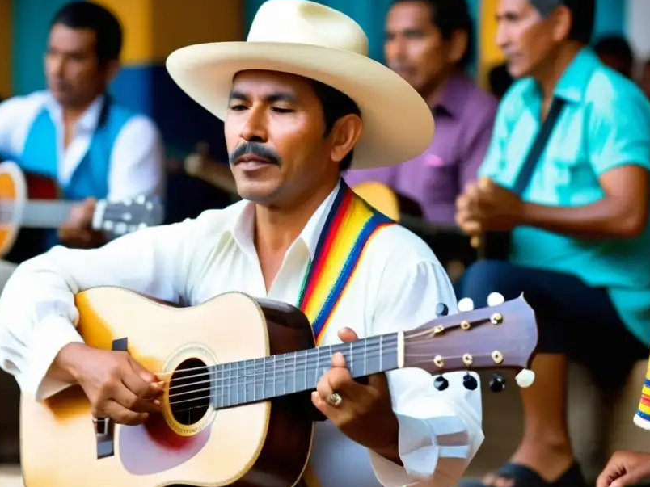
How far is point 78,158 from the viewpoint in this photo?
411 inches

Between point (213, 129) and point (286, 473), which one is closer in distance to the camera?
point (286, 473)

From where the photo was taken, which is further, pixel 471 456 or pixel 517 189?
pixel 517 189

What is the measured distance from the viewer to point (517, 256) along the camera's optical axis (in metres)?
8.10

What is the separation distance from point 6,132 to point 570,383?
3.97 meters

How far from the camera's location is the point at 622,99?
7.91 m

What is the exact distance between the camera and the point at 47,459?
234 inches

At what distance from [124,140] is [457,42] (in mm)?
1514

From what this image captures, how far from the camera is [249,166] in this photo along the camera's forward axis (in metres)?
5.74

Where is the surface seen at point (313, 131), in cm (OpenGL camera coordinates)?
(-3, 26, -576)

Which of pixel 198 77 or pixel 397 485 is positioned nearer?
pixel 397 485

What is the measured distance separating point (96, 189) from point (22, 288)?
4.30 meters

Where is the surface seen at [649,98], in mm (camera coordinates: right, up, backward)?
(1386, 618, -10525)

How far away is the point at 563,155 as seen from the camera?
799 centimetres

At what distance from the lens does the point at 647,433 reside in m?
7.97

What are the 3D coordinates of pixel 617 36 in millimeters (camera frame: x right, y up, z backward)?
(1262, 894, -10648)

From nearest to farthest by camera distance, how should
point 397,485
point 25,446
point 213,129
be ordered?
point 397,485
point 25,446
point 213,129

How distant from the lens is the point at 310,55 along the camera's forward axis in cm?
562

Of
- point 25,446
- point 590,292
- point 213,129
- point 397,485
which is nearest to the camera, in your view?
point 397,485

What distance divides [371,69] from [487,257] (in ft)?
8.30

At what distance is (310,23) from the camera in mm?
5872

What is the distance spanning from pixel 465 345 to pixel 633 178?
10.4 ft

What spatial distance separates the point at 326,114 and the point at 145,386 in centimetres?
83
